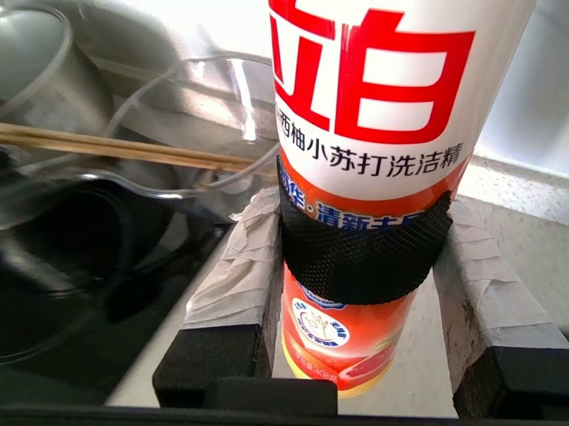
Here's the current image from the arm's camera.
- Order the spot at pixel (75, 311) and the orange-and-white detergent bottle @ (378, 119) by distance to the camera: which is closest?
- the orange-and-white detergent bottle @ (378, 119)
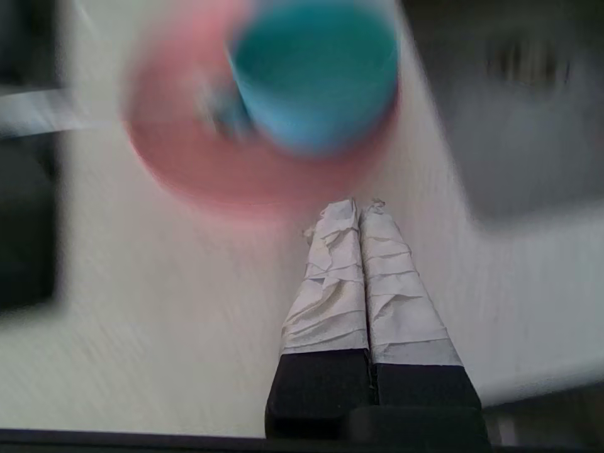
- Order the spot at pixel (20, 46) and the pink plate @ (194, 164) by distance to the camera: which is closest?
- the pink plate @ (194, 164)
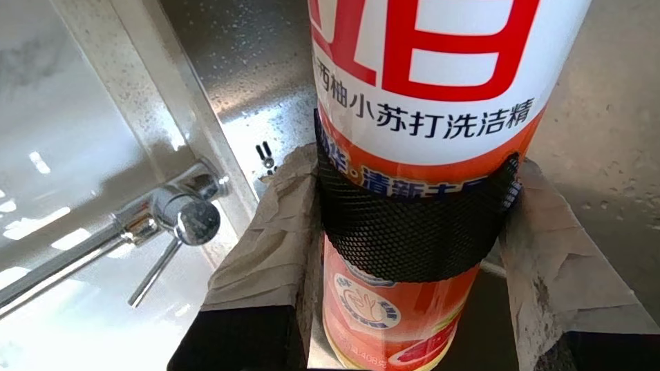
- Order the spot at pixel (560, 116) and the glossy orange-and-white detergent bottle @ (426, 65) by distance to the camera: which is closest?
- the glossy orange-and-white detergent bottle @ (426, 65)
